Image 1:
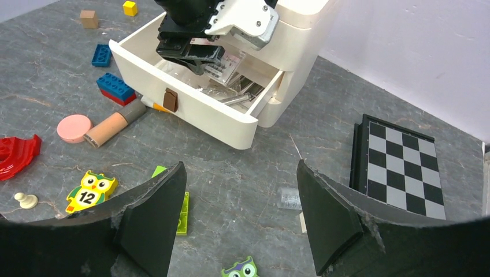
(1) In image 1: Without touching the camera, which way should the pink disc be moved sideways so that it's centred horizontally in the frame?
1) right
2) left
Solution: 1) right
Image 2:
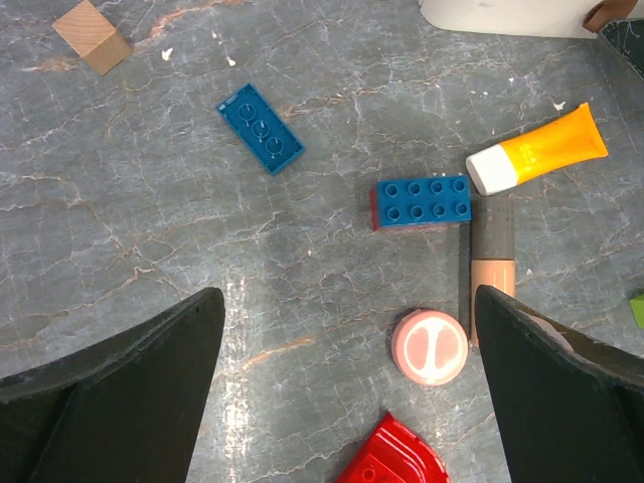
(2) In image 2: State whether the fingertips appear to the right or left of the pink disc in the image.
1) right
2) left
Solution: 2) left
